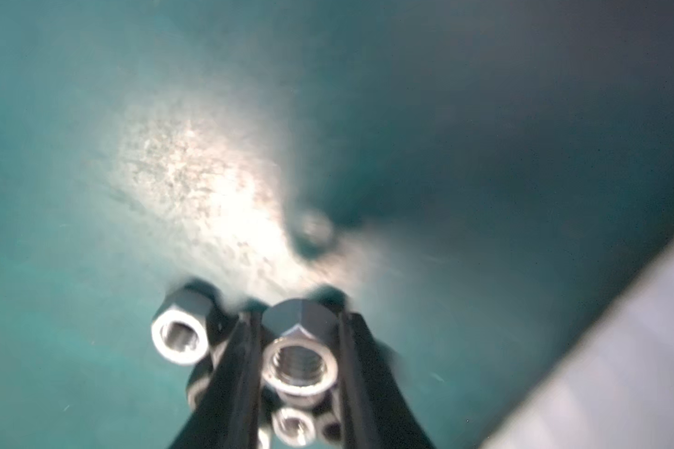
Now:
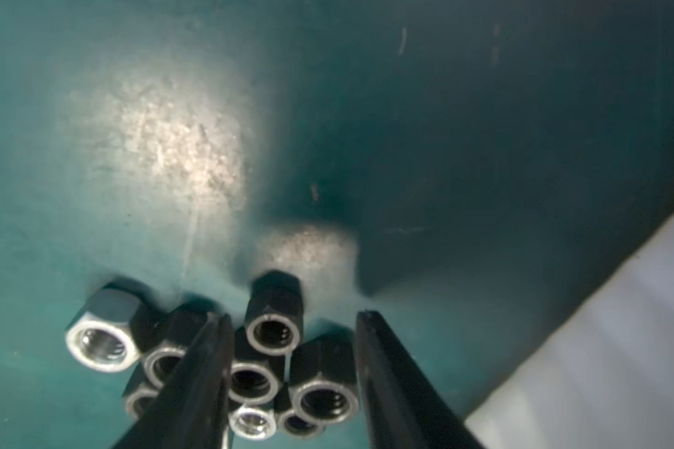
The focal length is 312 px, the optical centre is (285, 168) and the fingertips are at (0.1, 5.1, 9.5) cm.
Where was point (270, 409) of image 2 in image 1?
[310, 412]
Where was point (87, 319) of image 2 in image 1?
[171, 312]
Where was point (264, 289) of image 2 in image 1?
[313, 301]
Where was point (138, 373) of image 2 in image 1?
[203, 366]
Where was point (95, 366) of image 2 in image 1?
[172, 356]
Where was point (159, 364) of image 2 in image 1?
[222, 356]
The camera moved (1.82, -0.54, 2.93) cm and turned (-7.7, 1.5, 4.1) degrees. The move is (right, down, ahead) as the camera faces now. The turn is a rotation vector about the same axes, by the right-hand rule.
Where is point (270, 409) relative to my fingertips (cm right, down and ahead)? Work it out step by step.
In image 1: (310, 412)
Lens distortion: small
Corrected for the turn = (310, 412) rotated by (7.7, -1.5, -4.1) degrees = (314, 348)
Shift in y = 348 - 409 = -61 px
Pixels from centre = 348 - 168 = 180 px
Depth = (focal length · move down - pixels from centre · move ahead) / shift = (312 · (-0.54) - 180 · 2.93) / (-61) = (-168.48 - 527.4) / (-61) = -695.88 / (-61) = 11.4 cm
Right of the camera ≈ -0.5 cm
Down from the camera ≈ 8.2 cm
Offset = (right, down, depth) - fingertips = (-0.5, 8.2, 11.4) - (0.1, 5.1, 9.5) = (-0.6, 3.1, 1.9) cm
Between the fingers? no
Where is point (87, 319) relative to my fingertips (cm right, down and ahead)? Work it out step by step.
In image 1: (171, 312)
Lens distortion: small
Corrected for the turn = (171, 312) rotated by (7.7, -1.5, -4.1) degrees = (177, 272)
Shift in x = 177 - 87 = 90 px
Pixels from centre = 177 - 285 = -108 px
Depth = (focal length · move right - pixels from centre · move ahead) / shift = (312 · 1.82 - (-108) · 2.93) / 90 = (567.84 - (-316.44)) / 90 = 884.28 / 90 = 9.8 cm
Right of the camera ≈ -6.3 cm
Down from the camera ≈ 4.4 cm
Offset = (right, down, depth) - fingertips = (-6.3, 4.4, 9.8) - (0.1, 5.1, 9.5) = (-6.4, -0.7, 0.3) cm
Between the fingers? no
